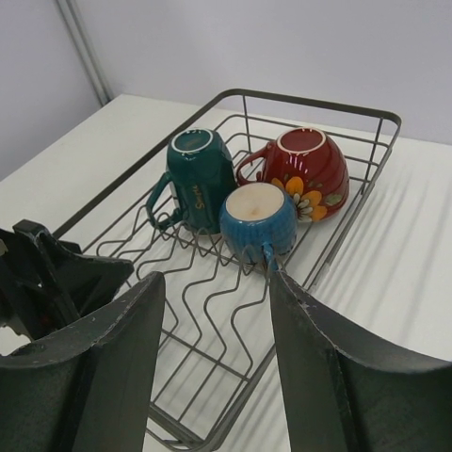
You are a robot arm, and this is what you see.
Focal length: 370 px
Which vertical line of a 3x3 composition grid lies closer to the red patterned cup at column 304, row 162: right or left? Answer: right
From this camera angle, which side of the teal mug at column 200, row 174 should you avoid searching to find the red patterned cup at column 304, row 162: left or right? Answer: left
